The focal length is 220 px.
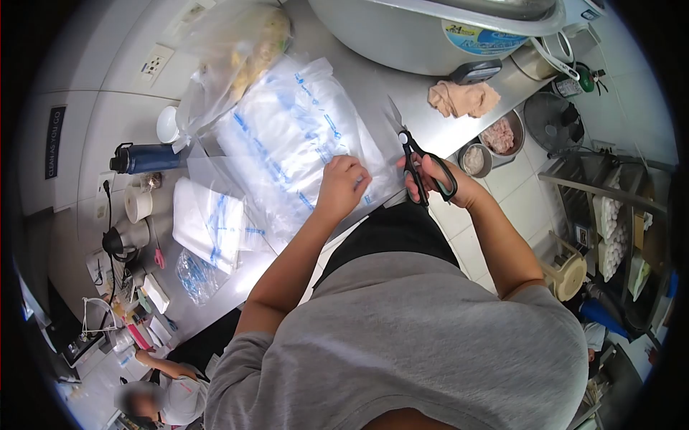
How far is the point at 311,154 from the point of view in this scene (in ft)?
1.459

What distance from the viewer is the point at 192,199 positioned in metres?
0.508

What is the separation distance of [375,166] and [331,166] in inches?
3.57

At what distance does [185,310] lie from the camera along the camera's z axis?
3.462 ft

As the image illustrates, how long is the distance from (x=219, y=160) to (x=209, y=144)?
0.062m

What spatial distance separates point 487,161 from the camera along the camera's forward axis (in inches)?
40.61

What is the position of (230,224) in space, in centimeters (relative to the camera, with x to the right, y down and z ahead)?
(-30.5, 1.1, 51.4)

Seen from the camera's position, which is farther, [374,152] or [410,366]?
[374,152]

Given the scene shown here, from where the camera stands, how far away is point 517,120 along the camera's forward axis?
0.899 metres

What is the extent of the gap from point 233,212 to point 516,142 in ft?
4.809

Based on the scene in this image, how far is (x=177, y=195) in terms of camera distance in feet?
1.719

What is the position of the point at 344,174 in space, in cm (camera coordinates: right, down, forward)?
(-0.6, -8.1, 38.4)

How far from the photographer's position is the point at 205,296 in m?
0.618

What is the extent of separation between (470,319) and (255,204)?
18.86 inches

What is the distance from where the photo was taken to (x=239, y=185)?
0.491 m

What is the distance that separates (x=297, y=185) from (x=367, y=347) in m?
0.382

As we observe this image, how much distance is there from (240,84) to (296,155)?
0.214 m

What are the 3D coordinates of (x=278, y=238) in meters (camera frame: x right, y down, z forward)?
(-0.161, 0.042, 0.498)

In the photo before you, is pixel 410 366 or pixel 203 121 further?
pixel 203 121

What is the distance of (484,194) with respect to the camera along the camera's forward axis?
30.4 centimetres
